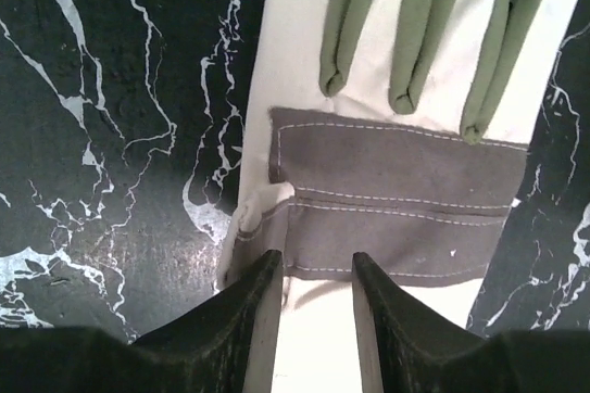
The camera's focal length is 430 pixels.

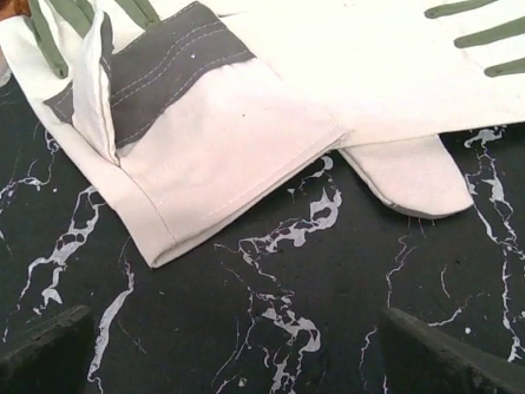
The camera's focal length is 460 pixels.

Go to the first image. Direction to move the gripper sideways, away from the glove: left.
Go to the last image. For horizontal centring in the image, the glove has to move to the right.
